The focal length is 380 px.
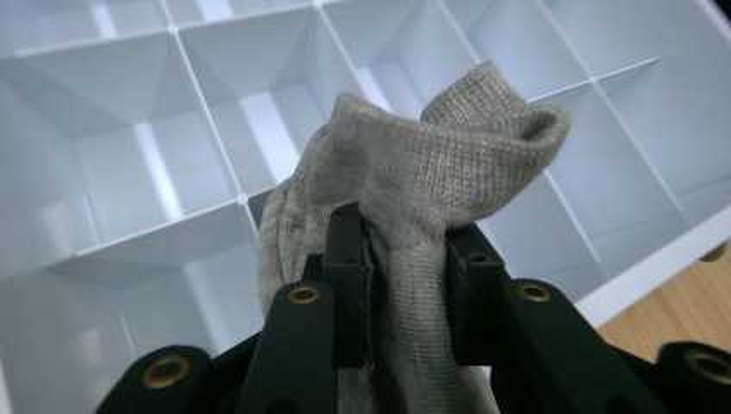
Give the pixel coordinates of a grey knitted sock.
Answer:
[414, 163]

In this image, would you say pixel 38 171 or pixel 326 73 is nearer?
pixel 38 171

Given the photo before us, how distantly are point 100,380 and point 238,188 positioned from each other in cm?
7.3

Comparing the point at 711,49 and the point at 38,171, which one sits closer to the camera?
the point at 38,171

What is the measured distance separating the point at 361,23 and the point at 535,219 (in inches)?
4.97

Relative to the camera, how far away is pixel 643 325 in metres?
0.21

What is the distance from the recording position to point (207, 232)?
0.14 m

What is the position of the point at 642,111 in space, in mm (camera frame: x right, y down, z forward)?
(159, -55, 213)

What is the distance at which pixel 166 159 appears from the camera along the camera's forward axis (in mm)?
176

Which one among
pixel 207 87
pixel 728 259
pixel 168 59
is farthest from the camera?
pixel 728 259

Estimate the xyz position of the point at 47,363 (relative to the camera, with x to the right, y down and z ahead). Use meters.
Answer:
(-0.079, 0.039, 0.093)

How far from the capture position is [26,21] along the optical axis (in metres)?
0.17

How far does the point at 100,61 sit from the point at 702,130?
278mm

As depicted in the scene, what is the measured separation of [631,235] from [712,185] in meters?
0.06

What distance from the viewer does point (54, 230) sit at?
0.401 ft

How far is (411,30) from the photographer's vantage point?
203mm

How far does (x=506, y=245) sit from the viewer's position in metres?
0.20

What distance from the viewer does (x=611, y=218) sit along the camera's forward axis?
19.8 centimetres
